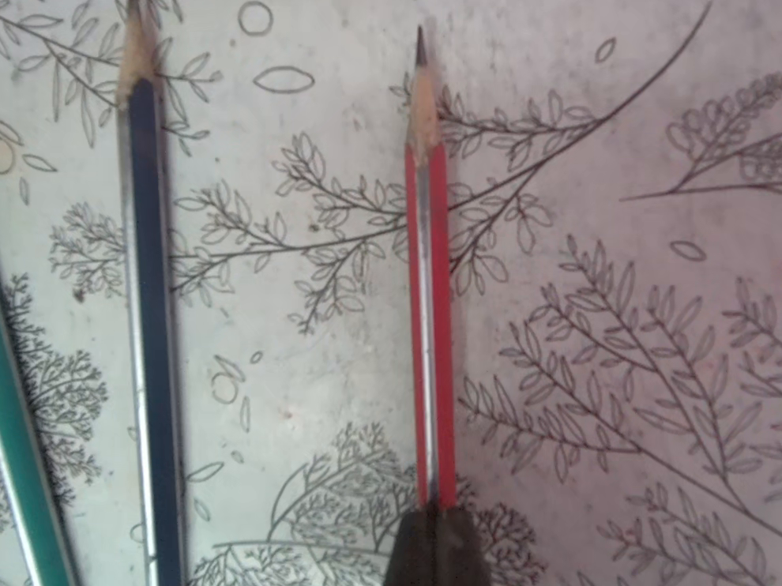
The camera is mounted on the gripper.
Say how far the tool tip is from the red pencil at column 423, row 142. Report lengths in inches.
About 2.6 in
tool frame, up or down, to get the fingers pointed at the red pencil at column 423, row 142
Up
